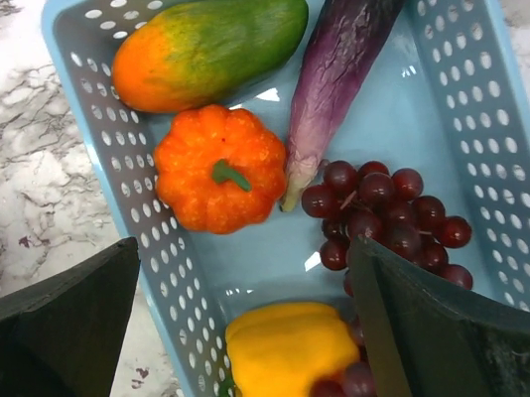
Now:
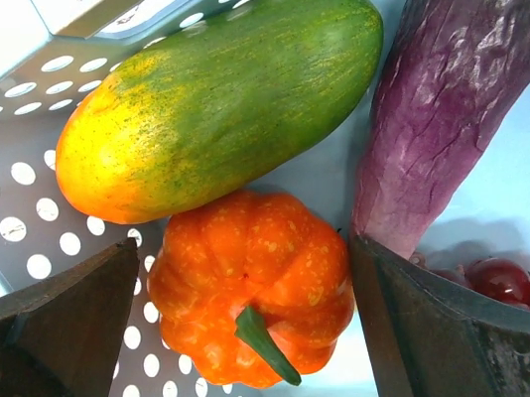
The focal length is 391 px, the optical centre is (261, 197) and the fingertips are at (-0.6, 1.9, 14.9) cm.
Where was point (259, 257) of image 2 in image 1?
[233, 127]
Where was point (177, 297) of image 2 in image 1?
[176, 151]
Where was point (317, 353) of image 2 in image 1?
[261, 197]
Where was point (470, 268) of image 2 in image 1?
[357, 166]
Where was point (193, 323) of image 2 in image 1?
[184, 169]
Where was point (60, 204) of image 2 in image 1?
[107, 91]
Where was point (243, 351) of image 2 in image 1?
[214, 192]
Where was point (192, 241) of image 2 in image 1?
[192, 116]
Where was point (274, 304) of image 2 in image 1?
[238, 158]
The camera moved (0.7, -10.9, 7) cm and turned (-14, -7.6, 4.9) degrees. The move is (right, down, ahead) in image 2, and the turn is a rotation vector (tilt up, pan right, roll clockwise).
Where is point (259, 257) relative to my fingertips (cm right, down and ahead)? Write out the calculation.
In image 1: (233, 127)
Lens distortion: small
Corrected for the turn = (233, 127) rotated by (14, 7.6, -4.9) degrees = (274, 23)
Shift in y = 23 - 257 = -234 px
Pixels from centre = 23 - 197 = -174 px
Depth = (focal length × move down - pixels from centre × move ahead) / shift = (391 × (-10.9) - (-174) × 7) / (-234) = (-4261.9 - (-1218)) / (-234) = -3043.9 / (-234) = 13.0 cm
Right of the camera = (x - centre x) × depth / focal length = (259 - 261) × 13.0 / 391 = -0.1 cm
Down from the camera = (y - centre y) × depth / focal length = (257 - 197) × 13.0 / 391 = 2.0 cm
From the fingertips = (right, down, depth) - fingertips = (-0.1, 2.0, 13.0) - (-0.6, 1.9, 14.9) = (0.5, 0.1, -1.9) cm
If I closed now, would that point be between the fingertips? maybe
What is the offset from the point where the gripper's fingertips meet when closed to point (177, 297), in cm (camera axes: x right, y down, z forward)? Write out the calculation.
In image 1: (176, 151)
Lens distortion: small
Corrected for the turn = (176, 151) rotated by (14, 7.6, -4.9) degrees = (218, 57)
Shift in y = 57 - 297 = -240 px
Pixels from centre = 57 - 197 = -140 px
Depth = (focal length × move down - pixels from centre × move ahead) / shift = (391 × (-10.9) - (-140) × 7) / (-240) = (-4261.9 - (-980)) / (-240) = -3281.9 / (-240) = 13.7 cm
Right of the camera = (x - centre x) × depth / focal length = (177 - 261) × 13.7 / 391 = -2.9 cm
Down from the camera = (y - centre y) × depth / focal length = (297 - 197) × 13.7 / 391 = 3.5 cm
From the fingertips = (right, down, depth) - fingertips = (-2.9, 3.5, 13.7) - (-0.6, 1.9, 14.9) = (-2.3, 1.6, -1.2) cm
If I closed now, would that point be between the fingertips? maybe
